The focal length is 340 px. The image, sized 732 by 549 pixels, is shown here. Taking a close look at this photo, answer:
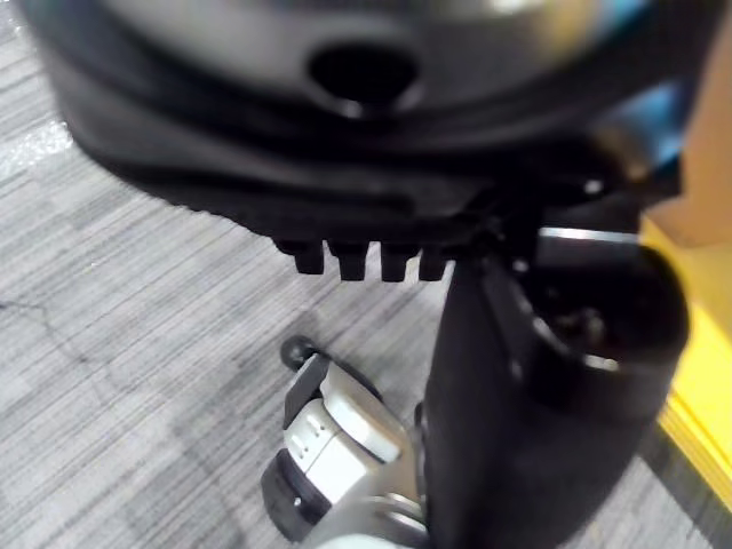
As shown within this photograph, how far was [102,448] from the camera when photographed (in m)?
0.522

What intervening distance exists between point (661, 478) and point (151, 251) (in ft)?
3.394

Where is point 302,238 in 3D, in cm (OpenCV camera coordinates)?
(-1.5, -1.1, 6.6)

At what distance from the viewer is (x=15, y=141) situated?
584 millimetres

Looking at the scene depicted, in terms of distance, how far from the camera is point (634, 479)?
0.643 meters

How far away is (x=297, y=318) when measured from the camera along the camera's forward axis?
0.609 m

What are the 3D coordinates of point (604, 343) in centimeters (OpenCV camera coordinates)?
(3.1, 0.7, 4.8)

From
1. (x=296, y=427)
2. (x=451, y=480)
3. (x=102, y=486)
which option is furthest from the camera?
(x=102, y=486)

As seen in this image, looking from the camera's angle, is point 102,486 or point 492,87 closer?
point 492,87

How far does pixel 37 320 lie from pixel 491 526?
733 millimetres

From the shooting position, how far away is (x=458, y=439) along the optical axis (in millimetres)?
74

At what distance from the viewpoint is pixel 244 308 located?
0.596 metres

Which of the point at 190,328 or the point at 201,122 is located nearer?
the point at 201,122

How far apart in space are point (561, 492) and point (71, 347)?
27.90 inches

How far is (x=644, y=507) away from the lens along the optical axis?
64.0 cm

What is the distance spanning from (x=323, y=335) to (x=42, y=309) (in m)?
0.444

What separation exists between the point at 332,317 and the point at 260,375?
156 mm

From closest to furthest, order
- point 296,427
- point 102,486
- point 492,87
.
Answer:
point 492,87 < point 296,427 < point 102,486

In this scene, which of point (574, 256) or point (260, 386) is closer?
point (574, 256)

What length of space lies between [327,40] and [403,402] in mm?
621

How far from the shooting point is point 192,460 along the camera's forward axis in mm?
541

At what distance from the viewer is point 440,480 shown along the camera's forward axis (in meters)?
0.083

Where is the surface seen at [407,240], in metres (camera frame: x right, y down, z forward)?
(0.005, -0.010, 0.063)
